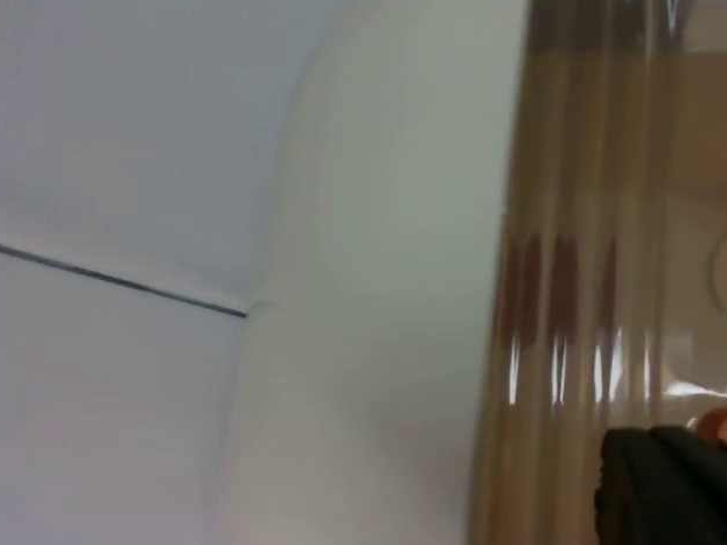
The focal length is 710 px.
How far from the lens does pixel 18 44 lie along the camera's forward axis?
11.46 inches

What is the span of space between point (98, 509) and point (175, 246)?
0.501 feet

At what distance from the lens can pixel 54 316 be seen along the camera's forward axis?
34.2 cm

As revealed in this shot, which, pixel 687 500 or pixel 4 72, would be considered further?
pixel 4 72

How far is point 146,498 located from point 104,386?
0.090 meters

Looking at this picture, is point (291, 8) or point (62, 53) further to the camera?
point (291, 8)

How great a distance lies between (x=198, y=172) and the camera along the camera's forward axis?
0.384 metres

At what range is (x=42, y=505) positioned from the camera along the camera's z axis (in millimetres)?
367

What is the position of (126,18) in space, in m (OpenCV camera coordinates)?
(-0.106, -0.114, 0.325)

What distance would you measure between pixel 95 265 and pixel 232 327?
11.2 centimetres

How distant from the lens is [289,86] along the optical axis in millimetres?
421

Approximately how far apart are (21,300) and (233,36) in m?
0.168

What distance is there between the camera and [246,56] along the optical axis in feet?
1.270

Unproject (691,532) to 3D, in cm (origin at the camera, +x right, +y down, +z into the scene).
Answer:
(3.7, 3.0, 8.2)

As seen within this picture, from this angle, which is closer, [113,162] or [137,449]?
[113,162]

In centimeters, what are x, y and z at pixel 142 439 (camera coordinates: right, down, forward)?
(-12.6, 9.6, 41.1)

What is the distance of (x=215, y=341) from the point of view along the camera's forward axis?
436 millimetres

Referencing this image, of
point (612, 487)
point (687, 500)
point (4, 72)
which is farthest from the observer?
point (4, 72)

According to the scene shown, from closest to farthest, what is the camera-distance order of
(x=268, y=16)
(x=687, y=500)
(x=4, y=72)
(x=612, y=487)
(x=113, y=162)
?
(x=687, y=500)
(x=612, y=487)
(x=4, y=72)
(x=113, y=162)
(x=268, y=16)

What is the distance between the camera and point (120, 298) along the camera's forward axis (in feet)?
1.213

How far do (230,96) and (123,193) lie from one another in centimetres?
8.0

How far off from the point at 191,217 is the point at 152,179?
1.41 inches

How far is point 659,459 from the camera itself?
10.2 centimetres
